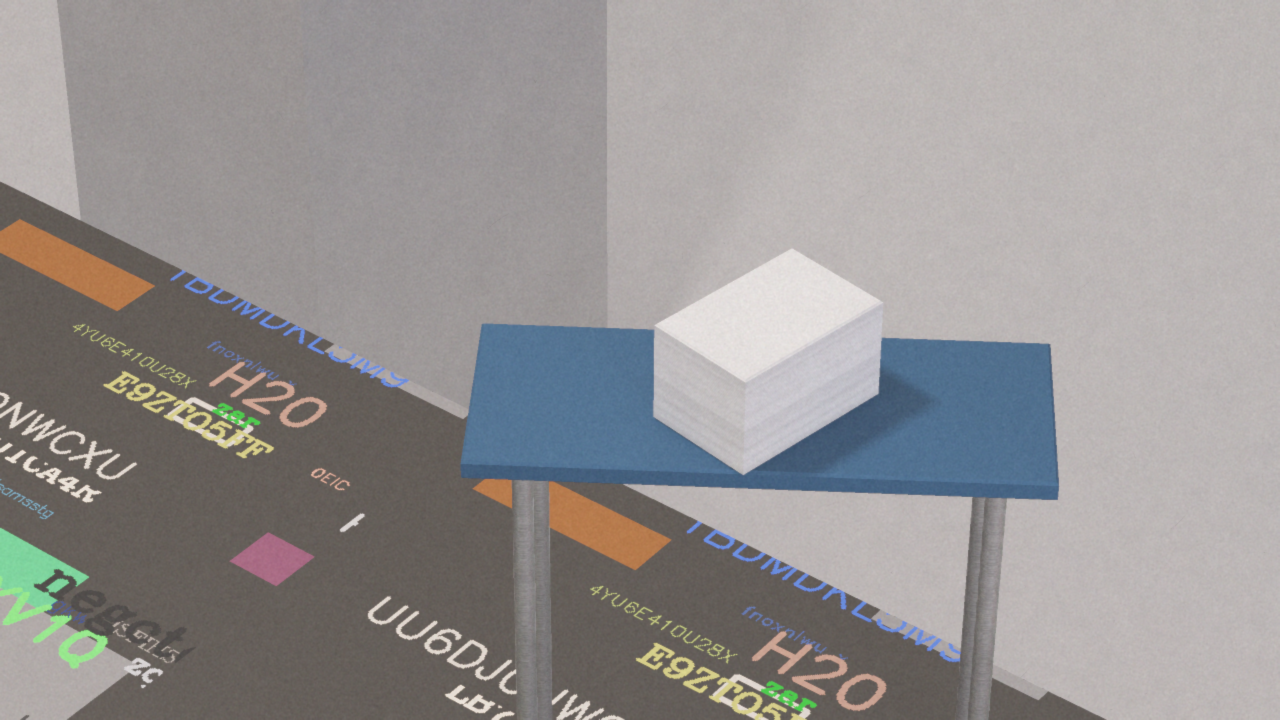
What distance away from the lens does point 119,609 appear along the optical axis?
1483 mm

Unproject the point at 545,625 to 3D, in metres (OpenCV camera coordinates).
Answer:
(-0.036, 0.100, 1.359)

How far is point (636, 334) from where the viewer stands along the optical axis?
128.4 centimetres

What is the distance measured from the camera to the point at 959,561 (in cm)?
253.3

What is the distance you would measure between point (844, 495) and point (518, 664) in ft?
4.329

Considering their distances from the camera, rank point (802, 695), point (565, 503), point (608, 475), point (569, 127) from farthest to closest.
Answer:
point (569, 127) → point (565, 503) → point (802, 695) → point (608, 475)

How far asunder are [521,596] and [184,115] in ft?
3.463

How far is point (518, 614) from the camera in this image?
127.2 cm

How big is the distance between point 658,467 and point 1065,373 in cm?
151.9

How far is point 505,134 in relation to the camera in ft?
7.791

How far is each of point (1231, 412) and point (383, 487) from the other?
4.107ft

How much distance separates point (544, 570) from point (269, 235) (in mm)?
961

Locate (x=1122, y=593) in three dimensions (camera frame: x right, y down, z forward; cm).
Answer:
(33.6, 16.3, 250.7)

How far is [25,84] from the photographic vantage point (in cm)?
302.5

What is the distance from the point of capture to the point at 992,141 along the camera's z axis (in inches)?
116.61

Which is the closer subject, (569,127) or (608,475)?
(608,475)

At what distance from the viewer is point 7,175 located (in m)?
2.916

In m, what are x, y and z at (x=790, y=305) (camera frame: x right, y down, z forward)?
(0.051, -0.019, 1.229)

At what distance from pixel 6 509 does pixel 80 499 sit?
0.103 ft

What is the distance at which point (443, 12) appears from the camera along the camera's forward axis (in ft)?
7.429

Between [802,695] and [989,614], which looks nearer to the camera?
[989,614]

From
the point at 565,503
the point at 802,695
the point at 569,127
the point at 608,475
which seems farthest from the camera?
the point at 569,127
